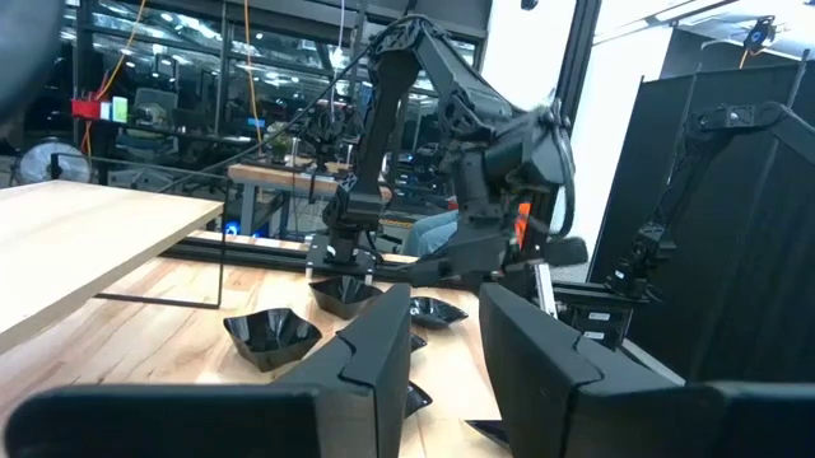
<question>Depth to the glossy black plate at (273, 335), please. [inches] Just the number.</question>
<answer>19.7</answer>
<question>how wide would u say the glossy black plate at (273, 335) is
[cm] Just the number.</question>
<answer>9.2</answer>
